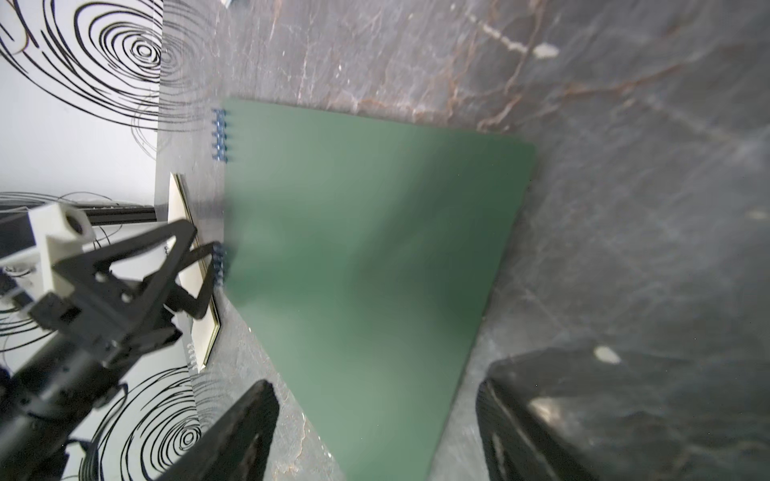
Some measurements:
Prompt: Seen in this image, does the cream notebook seen at 205,345 lie right or left of the gripper?
Response: Left.

Prompt: From what you can see on screen, is the dark green notebook seen at 353,250 up or down from the cream notebook seen at 205,345?
Response: Up.

Prompt: Which horizontal direction does the dark green notebook seen at 353,250 take toward the cream notebook seen at 205,345 in this image, right or left?
Response: Left.

